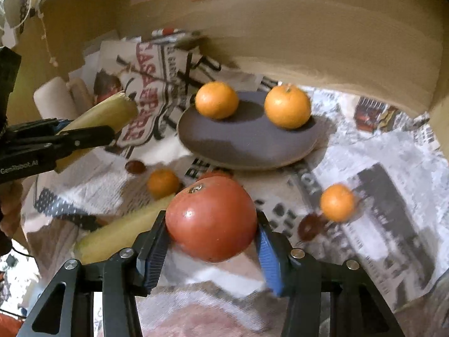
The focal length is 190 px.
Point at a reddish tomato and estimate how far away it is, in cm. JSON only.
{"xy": [211, 218], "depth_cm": 8.6}
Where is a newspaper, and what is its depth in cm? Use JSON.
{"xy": [206, 315], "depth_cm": 11.4}
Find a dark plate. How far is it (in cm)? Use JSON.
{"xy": [244, 140], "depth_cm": 24.9}
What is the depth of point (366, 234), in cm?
13.6
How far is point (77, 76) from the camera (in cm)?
35.4
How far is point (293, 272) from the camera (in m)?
0.065
